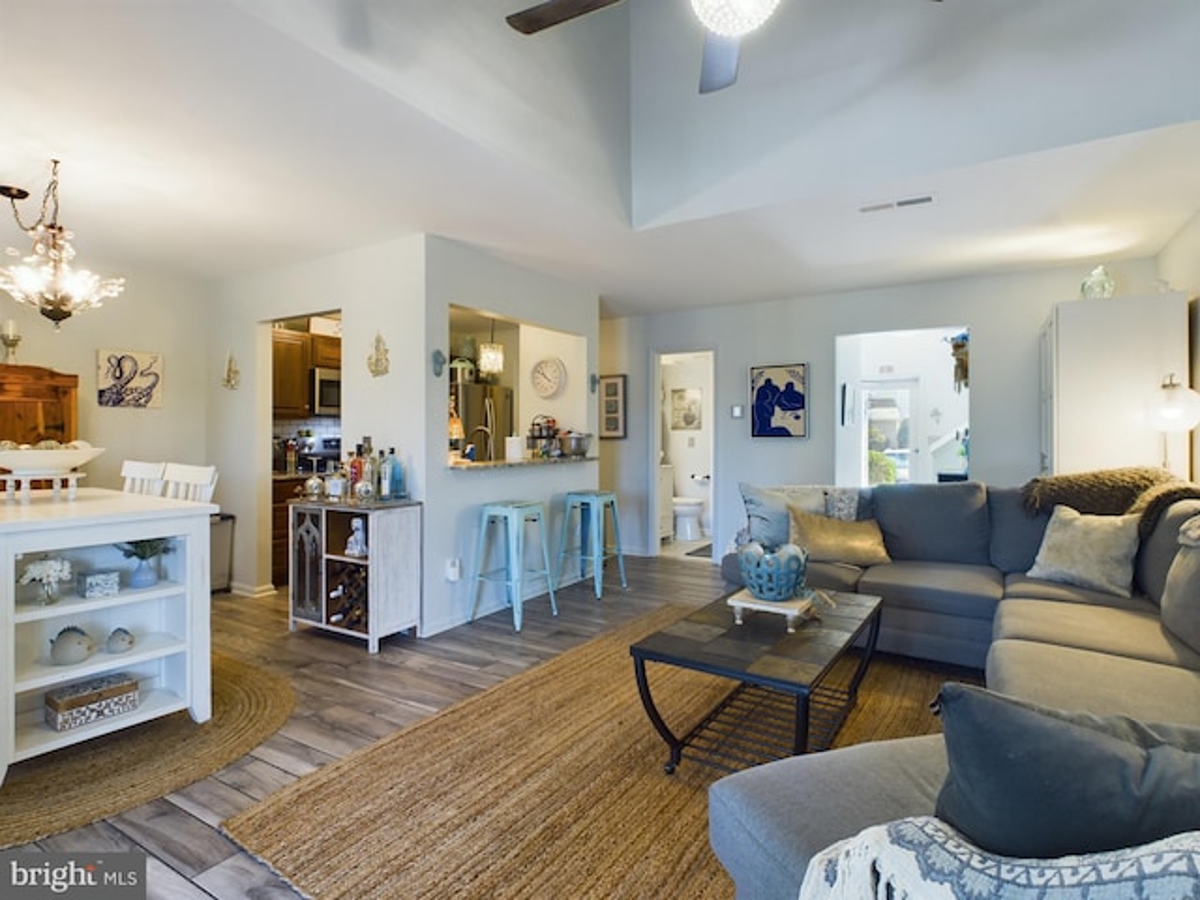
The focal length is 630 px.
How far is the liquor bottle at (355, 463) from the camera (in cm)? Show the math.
Edges: (355, 444), (355, 485)
Actual size ≈ 23.8 cm
Size in pixels = 485 - 444 = 41 px
Distance from the camera = focal length · actual size / size in pixels = 630 · 23.8 / 41 = 365.7 cm
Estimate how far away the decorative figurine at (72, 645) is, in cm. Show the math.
Edges: (50, 645), (94, 645)
Actual size ≈ 16.0 cm
Size in pixels = 94 - 50 = 44 px
Distance from the camera = focal length · actual size / size in pixels = 630 · 16.0 / 44 = 229.1 cm
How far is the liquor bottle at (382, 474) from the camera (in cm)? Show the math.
Edges: (383, 449), (383, 500)
Actual size ≈ 29.5 cm
Size in pixels = 500 - 449 = 51 px
Distance from the camera = focal length · actual size / size in pixels = 630 · 29.5 / 51 = 364.4 cm
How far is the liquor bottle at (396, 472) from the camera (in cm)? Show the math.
Edges: (395, 448), (397, 498)
Actual size ≈ 29.7 cm
Size in pixels = √((397 - 395)² + (498 - 448)²) = 50 px
Distance from the camera = focal length · actual size / size in pixels = 630 · 29.7 / 50 = 374.2 cm
